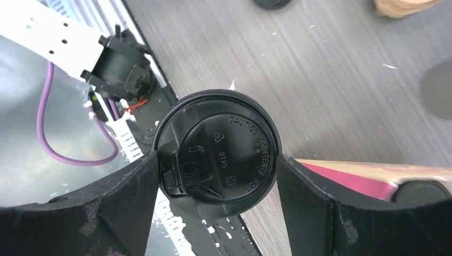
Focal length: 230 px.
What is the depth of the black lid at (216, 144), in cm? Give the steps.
Physical size ≈ 8.2 cm
Opposite edges: (206, 90), (230, 215)
Size in pixels = √((230 − 206)² + (215 − 90)²) = 127 px
Distance from the camera = focal length × physical size / size in pixels = 230 × 8.2 / 127 = 14.9 cm
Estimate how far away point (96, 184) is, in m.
0.093
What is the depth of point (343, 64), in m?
0.424
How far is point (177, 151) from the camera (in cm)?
14.2
